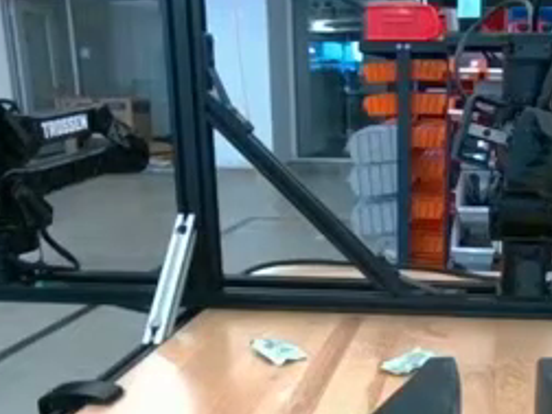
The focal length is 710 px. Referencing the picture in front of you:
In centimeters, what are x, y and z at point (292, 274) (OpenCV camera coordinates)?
(2.3, 8.4, 88.1)

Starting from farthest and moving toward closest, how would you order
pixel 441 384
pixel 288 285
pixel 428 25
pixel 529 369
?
pixel 428 25, pixel 288 285, pixel 529 369, pixel 441 384

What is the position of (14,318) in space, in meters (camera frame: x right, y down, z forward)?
(-1.209, 0.541, 3.639)

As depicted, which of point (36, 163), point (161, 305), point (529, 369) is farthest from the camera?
point (36, 163)

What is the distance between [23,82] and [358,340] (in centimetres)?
570.9

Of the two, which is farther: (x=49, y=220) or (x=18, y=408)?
(x=18, y=408)

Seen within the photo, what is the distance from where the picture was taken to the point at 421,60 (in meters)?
2.673

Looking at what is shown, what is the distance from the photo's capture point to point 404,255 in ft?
8.925

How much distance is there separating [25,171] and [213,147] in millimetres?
226

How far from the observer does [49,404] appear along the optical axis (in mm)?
606

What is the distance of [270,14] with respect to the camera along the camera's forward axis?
5572mm

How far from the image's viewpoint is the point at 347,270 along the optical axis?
0.881m

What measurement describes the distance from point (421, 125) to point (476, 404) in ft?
7.242

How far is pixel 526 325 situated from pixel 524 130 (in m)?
0.247

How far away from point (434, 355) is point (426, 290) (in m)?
0.135

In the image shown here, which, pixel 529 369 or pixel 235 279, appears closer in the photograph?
pixel 529 369

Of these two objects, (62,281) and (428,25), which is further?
(428,25)

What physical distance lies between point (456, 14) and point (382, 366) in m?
2.418

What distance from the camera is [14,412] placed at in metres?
2.647

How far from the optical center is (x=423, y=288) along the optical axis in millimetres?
769

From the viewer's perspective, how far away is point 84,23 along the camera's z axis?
19.122ft

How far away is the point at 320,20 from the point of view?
5510 millimetres

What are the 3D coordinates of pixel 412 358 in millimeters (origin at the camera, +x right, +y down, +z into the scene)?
(127, 140, 639)
